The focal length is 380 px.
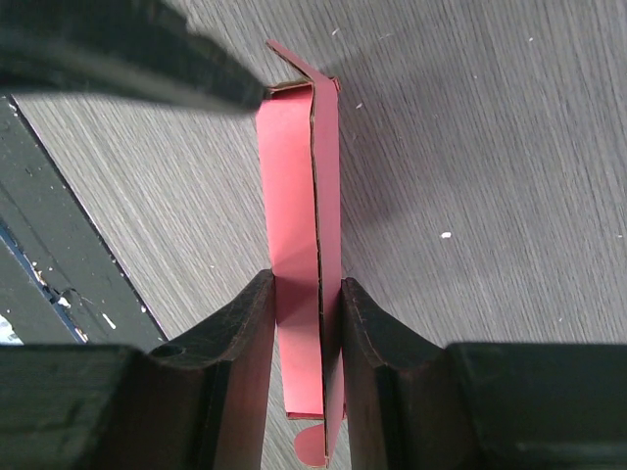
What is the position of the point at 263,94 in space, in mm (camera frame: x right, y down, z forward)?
(-9, -24, 67)

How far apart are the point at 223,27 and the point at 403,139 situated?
0.330 feet

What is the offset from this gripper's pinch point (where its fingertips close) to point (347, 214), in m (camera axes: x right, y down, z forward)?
(0.020, -0.028, 0.056)

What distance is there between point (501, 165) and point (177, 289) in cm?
19.6

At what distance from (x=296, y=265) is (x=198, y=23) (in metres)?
0.132

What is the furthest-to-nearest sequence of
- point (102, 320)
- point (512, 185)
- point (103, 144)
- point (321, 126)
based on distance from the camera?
point (102, 320)
point (103, 144)
point (512, 185)
point (321, 126)

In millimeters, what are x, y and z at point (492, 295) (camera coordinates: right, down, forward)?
(98, 33, 210)

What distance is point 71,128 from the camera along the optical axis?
21.0 cm

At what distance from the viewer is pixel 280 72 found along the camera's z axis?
7.23 inches

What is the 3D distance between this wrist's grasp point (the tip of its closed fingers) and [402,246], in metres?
0.077

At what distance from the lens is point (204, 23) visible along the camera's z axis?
180 millimetres

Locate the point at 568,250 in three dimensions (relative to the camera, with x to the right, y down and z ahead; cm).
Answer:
(13.0, 0.8, 19.5)

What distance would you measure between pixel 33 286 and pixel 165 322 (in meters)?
0.092

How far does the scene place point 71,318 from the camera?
26.1 cm

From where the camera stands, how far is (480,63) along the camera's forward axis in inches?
6.68

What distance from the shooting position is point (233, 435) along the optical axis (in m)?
0.069

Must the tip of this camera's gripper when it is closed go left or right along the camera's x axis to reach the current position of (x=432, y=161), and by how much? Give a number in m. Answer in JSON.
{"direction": "right", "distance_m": 0.061}

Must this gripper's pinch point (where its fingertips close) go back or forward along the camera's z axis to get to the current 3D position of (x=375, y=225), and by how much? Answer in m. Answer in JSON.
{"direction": "forward", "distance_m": 0.056}

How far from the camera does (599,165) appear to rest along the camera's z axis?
17.8cm

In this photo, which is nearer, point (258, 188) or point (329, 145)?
point (329, 145)

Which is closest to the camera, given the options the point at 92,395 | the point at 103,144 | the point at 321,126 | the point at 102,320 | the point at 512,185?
the point at 92,395

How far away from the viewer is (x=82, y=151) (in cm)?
21.4

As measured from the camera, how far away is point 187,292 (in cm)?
23.9

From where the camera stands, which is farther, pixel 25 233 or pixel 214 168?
pixel 25 233

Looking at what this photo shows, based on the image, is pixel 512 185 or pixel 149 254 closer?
pixel 512 185

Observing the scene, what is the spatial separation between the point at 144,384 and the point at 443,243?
0.609 feet

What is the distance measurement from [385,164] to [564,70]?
0.285ft
